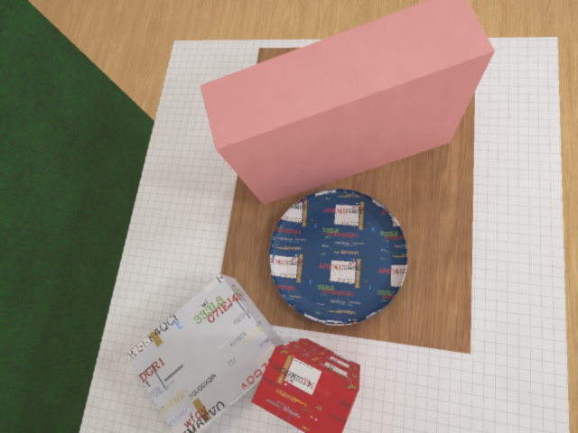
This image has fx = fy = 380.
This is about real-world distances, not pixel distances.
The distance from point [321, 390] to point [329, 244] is 22 cm.
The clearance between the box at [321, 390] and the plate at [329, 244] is 2 cm.
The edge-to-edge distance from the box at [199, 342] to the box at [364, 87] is 11 cm.
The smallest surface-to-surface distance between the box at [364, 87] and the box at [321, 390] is 18 cm.
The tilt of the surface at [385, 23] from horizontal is 0 deg.
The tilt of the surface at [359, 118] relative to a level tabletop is 90 deg.
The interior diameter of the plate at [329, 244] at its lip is 17 cm.
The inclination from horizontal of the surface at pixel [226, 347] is 0 deg.
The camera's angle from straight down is 18 deg.
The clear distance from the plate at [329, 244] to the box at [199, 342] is 3 cm.
